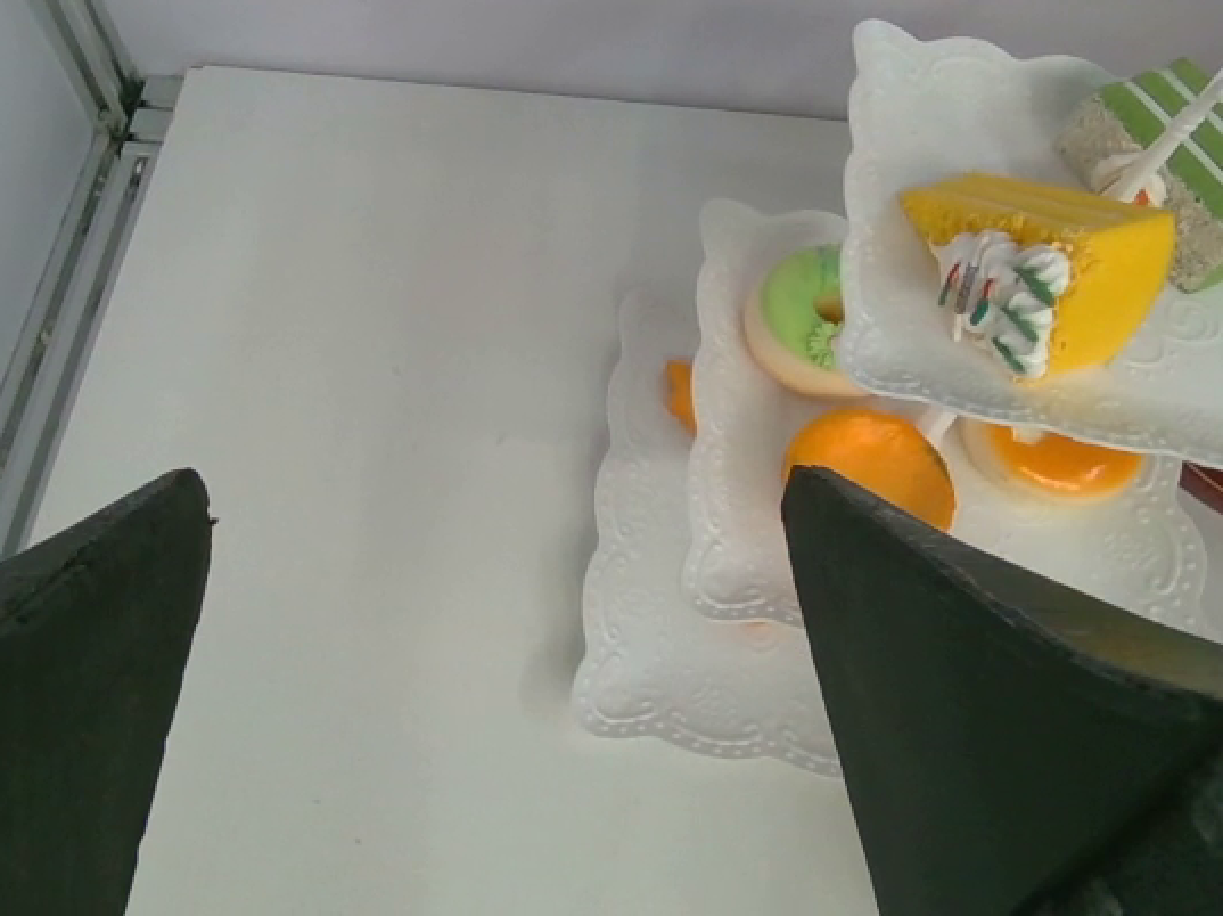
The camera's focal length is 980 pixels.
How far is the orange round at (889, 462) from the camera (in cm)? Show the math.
Actual size: about 5.7 cm
Edge pixels: (801, 432), (950, 483)
Size in the image = sqrt((950 - 801)^2 + (483 - 432)^2) = 157 px
Depth = focal length * actual size / size in the image = 980 * 5.7 / 157 = 35.6 cm
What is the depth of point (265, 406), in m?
0.55
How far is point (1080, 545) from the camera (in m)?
0.37
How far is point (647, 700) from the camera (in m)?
0.47
